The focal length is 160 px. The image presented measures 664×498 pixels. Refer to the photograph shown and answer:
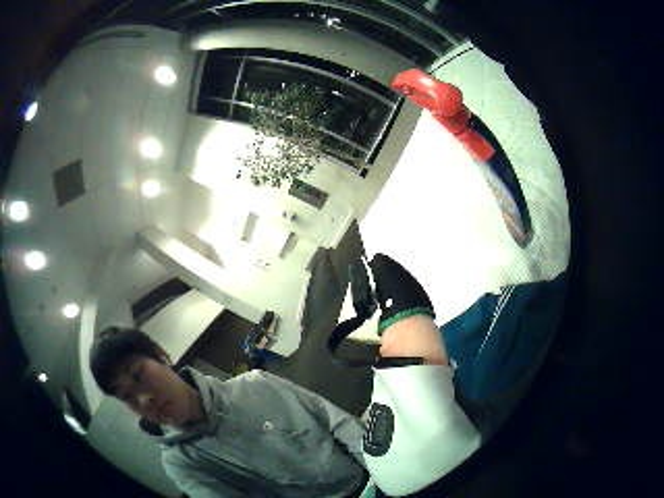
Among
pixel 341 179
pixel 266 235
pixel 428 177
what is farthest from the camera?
pixel 266 235

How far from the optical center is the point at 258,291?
3.187m

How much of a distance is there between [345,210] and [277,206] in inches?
52.22

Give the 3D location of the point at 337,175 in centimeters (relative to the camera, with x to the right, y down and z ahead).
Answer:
(74.1, -110.0, 265.0)

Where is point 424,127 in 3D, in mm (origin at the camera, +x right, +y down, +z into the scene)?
(466, -399, 396)

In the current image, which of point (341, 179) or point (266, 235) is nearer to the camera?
point (341, 179)

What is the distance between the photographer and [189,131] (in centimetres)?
275.7

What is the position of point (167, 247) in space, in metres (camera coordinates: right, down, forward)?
(-2.975, 0.231, 3.116)

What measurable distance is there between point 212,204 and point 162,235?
155.8 centimetres

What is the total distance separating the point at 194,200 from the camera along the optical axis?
3762mm

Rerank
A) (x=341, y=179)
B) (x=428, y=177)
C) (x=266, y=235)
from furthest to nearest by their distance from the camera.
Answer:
(x=266, y=235)
(x=341, y=179)
(x=428, y=177)

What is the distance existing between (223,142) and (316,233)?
2.669 m

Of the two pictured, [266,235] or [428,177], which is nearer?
[428,177]

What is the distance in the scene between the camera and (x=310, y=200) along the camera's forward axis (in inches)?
114.44

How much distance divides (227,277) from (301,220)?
77.18 inches

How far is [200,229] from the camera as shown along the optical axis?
4106 mm

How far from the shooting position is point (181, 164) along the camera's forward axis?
10.234 feet

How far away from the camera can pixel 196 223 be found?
4054mm

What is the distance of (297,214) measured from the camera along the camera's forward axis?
314.3 cm

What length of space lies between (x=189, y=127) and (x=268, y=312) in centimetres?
430.7

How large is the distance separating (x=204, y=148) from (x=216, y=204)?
1.351 meters

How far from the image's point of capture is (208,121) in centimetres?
260.5
